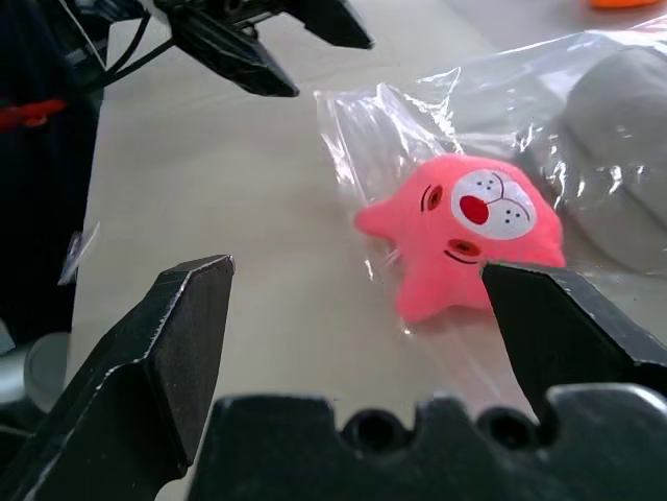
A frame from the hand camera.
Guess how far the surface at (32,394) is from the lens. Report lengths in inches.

Maybe 11.3 in.

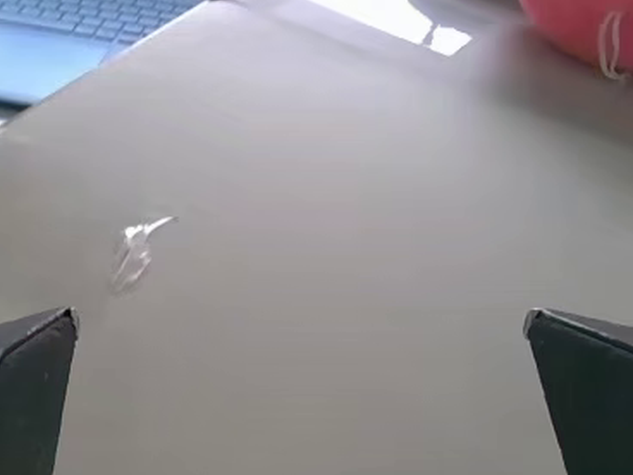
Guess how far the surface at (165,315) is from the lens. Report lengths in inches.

Maybe 6.7 in.

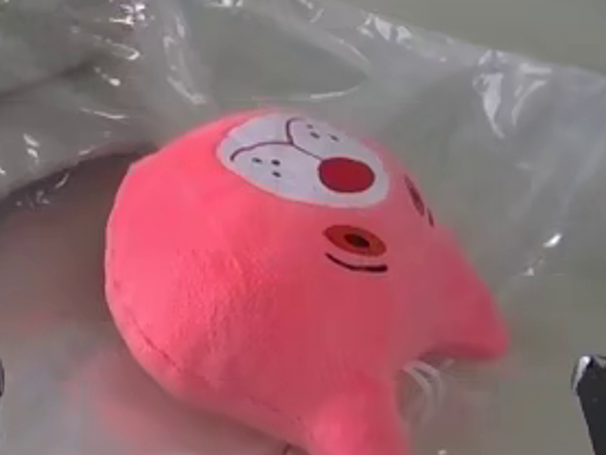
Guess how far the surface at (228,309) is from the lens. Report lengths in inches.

Maybe 6.6 in.

